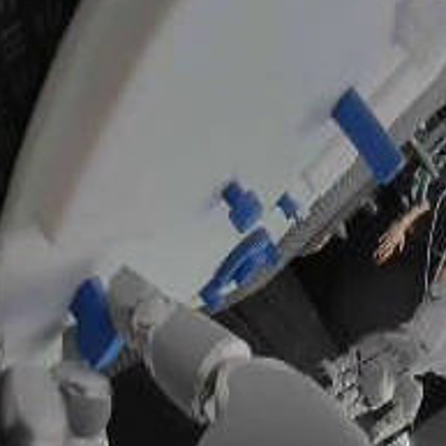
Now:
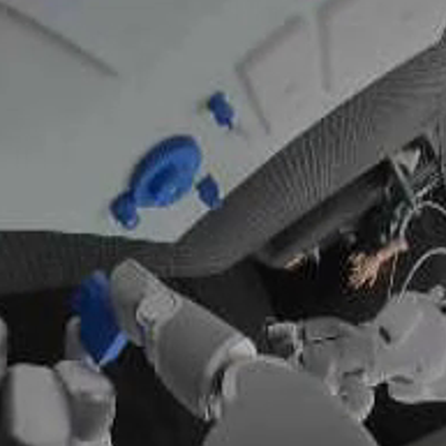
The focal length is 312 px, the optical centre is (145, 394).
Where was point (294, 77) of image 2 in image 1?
[343, 159]
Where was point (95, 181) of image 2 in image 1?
[192, 290]
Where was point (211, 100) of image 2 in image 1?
[282, 205]
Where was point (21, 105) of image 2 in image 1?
[160, 277]
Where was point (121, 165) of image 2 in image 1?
[212, 272]
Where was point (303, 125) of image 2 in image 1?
[343, 174]
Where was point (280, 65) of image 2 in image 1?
[336, 162]
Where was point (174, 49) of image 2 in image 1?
[268, 196]
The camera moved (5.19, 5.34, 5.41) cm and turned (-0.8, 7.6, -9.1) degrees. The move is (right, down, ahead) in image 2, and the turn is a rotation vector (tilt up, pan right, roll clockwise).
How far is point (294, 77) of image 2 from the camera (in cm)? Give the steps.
In image 1: (343, 159)
Lens distortion: too large to triangulate
Estimated depth ~ 17.1 cm
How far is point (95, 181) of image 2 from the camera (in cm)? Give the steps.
In image 1: (192, 290)
Lens distortion: too large to triangulate
Estimated depth ~ 20.2 cm
